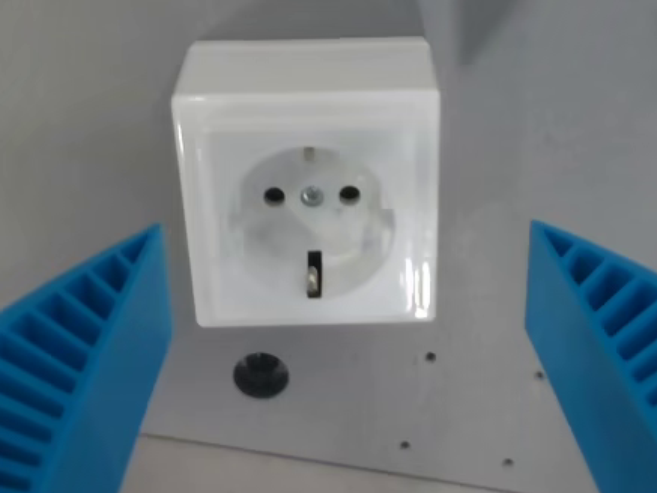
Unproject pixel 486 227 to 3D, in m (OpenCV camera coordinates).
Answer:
(0.047, -0.006, 0.270)

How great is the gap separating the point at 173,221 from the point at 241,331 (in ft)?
0.140

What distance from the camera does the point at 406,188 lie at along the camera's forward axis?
21.1 centimetres

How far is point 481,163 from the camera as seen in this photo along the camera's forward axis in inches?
10.26

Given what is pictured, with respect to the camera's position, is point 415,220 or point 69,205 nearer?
point 415,220

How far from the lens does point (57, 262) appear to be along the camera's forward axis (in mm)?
277

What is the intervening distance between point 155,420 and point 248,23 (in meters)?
0.137

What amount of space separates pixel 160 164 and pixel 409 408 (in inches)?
4.51

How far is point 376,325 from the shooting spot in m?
0.286

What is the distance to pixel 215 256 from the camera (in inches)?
8.67

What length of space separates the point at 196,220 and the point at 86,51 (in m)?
0.065

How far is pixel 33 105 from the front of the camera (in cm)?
25.5

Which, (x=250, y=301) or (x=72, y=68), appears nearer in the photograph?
(x=250, y=301)

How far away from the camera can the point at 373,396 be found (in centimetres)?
29.9

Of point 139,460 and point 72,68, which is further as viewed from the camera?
point 139,460

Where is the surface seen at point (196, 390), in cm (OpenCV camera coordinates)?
(-4.3, 4.7, 29.9)

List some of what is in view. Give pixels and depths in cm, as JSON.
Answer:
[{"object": "white square socket", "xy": [307, 185], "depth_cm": 22.6}, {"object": "grey plate", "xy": [641, 98], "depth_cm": 25.1}]

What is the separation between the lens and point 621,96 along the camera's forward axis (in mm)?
251
